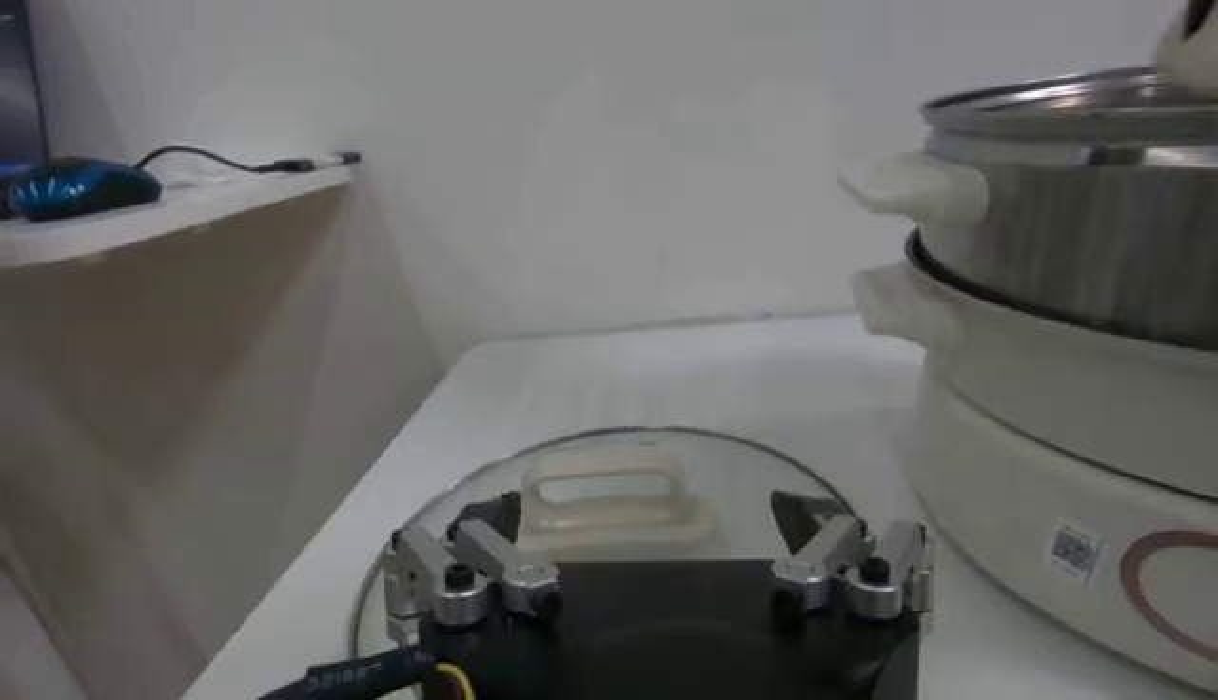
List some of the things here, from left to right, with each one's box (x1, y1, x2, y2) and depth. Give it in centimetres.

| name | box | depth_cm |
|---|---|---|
| white shelf | [0, 167, 352, 268] | 35.6 |
| blue computer mouse | [8, 158, 164, 221] | 41.9 |
| glass lid | [348, 428, 853, 654] | 34.0 |
| metal steamer pot | [841, 68, 1218, 350] | 20.9 |
| white electric cooker | [855, 261, 1218, 692] | 24.6 |
| glass lid | [923, 67, 1218, 143] | 35.9 |

